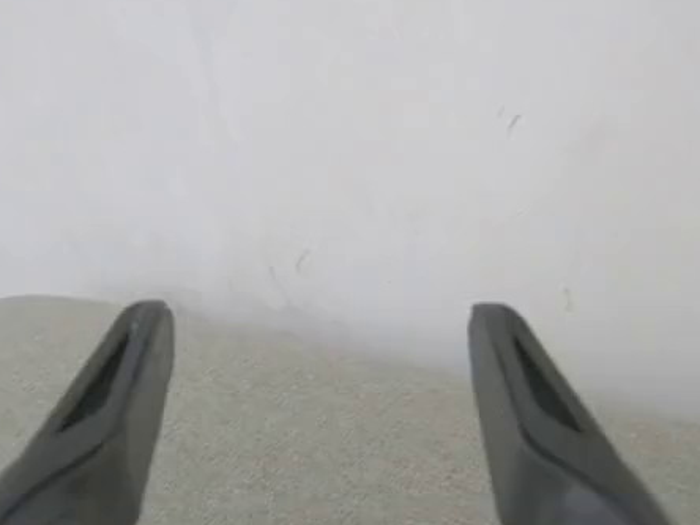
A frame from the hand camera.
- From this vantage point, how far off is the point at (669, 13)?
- 41.5 centimetres
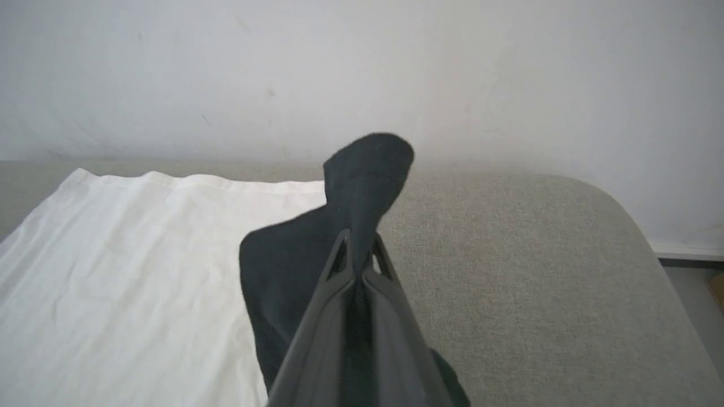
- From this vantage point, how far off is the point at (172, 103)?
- 43.1 centimetres
